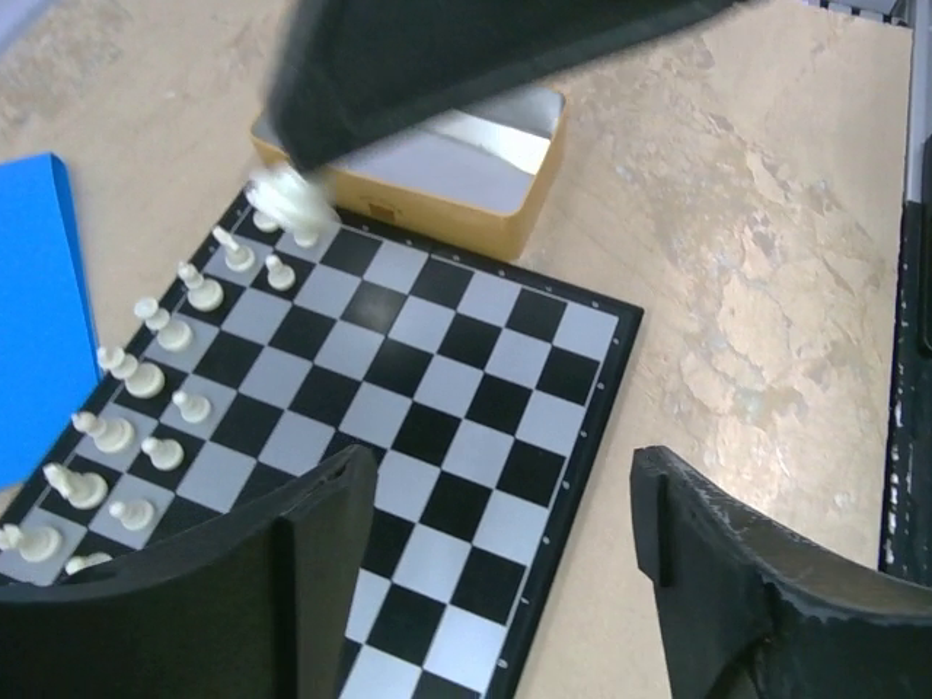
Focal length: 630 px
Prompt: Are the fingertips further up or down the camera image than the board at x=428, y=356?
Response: In the camera image, the fingertips appear further down.

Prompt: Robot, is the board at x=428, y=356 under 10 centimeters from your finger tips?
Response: Nope.

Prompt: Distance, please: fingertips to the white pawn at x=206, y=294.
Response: The white pawn at x=206, y=294 is 30.9 centimeters away.

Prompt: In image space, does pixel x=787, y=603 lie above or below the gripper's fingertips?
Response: In the picture, pixel x=787, y=603 is below the gripper's fingertips.

